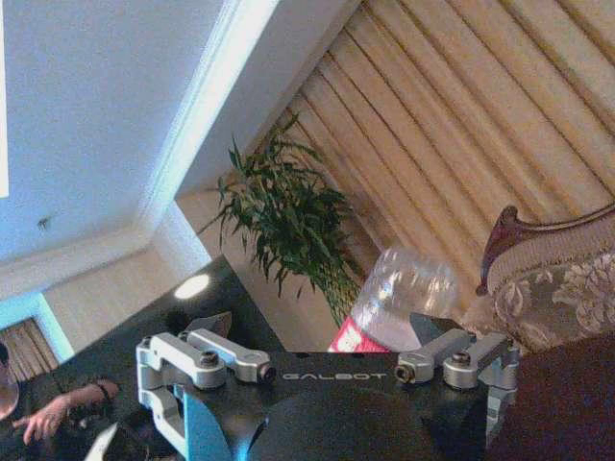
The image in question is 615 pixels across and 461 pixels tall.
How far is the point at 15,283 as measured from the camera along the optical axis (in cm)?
269.4

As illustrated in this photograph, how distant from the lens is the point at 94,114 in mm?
1981

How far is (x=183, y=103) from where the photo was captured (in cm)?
236.3

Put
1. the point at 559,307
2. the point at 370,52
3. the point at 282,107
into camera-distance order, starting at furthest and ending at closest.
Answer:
the point at 282,107 > the point at 370,52 > the point at 559,307

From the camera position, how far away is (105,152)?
2.306 meters

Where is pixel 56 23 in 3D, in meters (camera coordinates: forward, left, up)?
(1.449, 0.963, 0.816)

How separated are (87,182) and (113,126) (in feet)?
1.746

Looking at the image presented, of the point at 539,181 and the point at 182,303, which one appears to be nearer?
the point at 539,181

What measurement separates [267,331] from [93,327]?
4.616 ft

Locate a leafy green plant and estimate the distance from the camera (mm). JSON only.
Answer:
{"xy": [283, 216], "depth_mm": 2254}

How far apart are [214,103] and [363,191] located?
1.174m

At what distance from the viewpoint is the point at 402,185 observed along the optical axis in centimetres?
251.3

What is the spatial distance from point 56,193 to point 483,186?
102.50 inches

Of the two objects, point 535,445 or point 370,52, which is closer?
point 535,445

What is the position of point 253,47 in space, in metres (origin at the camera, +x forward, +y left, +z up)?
(1.937, 0.262, 0.962)

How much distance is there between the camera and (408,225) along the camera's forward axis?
101.50 inches

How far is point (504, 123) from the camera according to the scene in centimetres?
200.1

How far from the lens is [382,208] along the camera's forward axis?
2.661 metres
